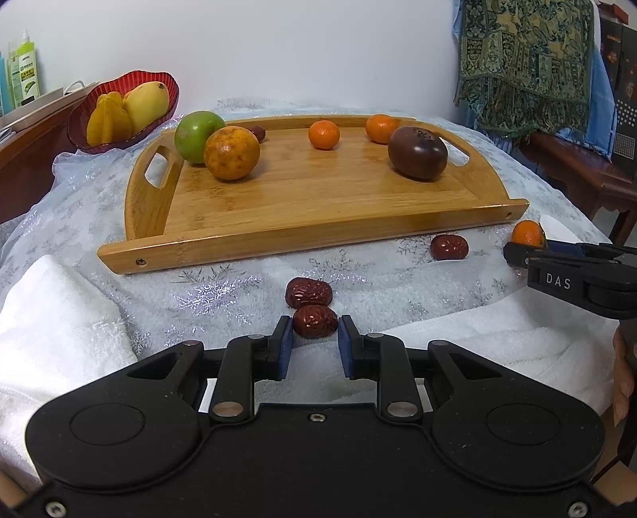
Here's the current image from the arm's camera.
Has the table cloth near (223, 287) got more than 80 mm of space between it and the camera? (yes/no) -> yes
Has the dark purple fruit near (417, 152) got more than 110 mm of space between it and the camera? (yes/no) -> yes
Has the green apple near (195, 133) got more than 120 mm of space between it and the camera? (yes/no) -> yes
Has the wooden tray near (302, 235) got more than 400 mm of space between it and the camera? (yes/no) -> no
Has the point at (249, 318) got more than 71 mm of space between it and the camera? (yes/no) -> yes
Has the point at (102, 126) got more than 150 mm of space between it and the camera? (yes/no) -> yes
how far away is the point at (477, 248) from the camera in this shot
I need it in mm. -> 229
